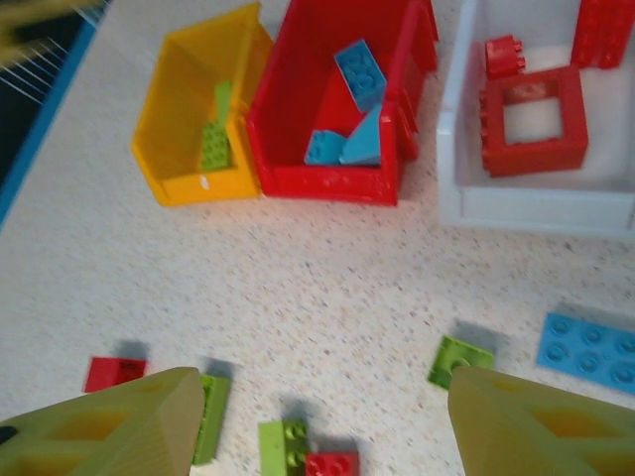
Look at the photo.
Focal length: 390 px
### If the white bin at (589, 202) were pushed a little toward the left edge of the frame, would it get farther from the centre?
no

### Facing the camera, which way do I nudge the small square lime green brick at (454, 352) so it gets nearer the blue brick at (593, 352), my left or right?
left

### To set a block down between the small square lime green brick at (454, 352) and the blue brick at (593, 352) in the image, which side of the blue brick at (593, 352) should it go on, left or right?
left

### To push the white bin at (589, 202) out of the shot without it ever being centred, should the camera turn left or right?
left

